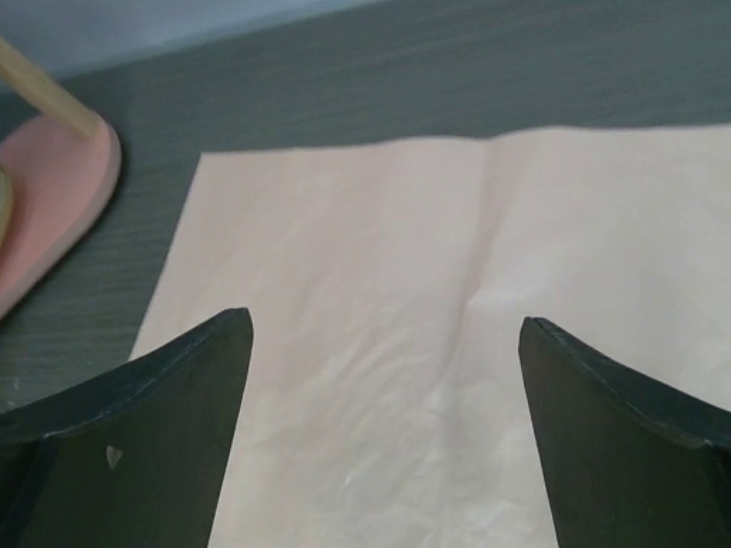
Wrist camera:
From the viewpoint of this photo, point x=162, y=114 is 0.576 meters away.
From the viewpoint of this photo, point x=267, y=321 is 0.433 meters away.
From the viewpoint of this photo, point x=294, y=412 is 0.397 meters away.
